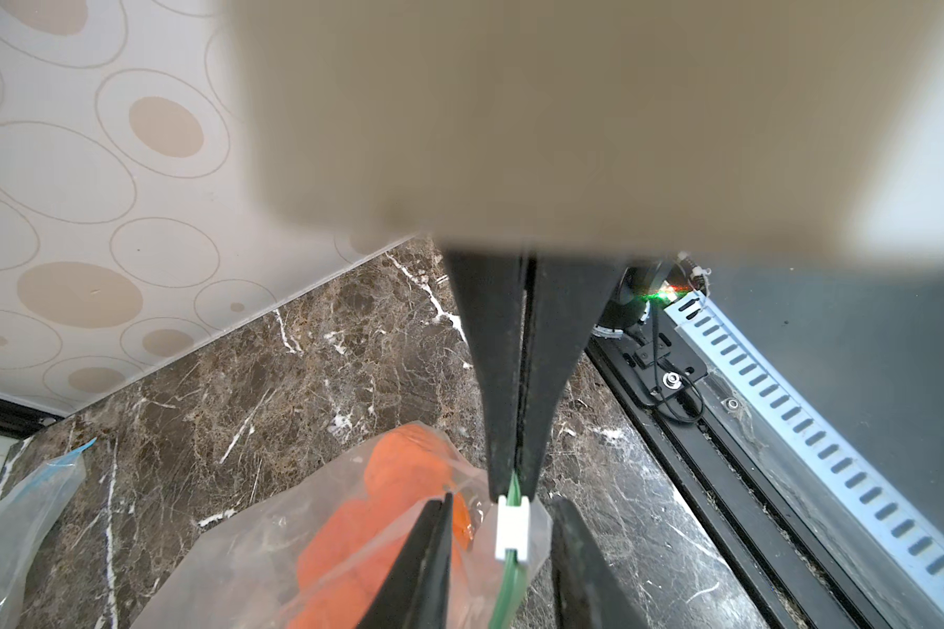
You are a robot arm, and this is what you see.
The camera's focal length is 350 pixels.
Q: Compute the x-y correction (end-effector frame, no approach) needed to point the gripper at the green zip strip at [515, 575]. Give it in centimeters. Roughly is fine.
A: right: 0 cm, down: 1 cm
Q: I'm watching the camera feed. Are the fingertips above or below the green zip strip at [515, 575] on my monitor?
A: above
